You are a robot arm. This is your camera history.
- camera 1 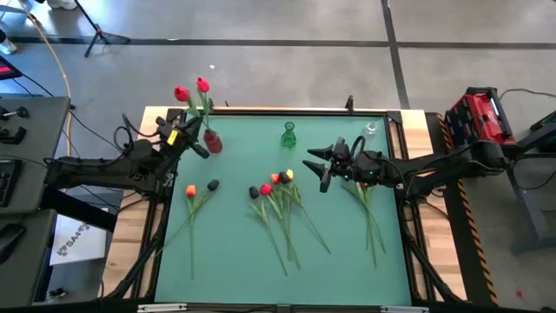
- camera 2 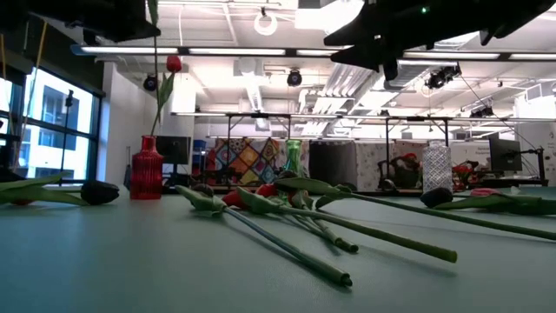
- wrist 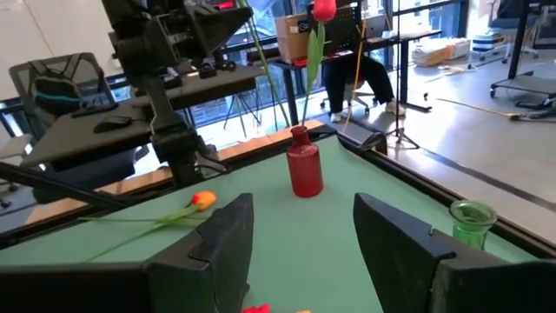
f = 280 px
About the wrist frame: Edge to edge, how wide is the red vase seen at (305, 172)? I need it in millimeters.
Around 54 millimeters across.
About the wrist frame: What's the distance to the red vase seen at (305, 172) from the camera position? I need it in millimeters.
The camera is 504 millimeters from the red vase seen at (305, 172).
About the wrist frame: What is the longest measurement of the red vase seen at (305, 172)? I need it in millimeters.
That's around 134 millimeters.
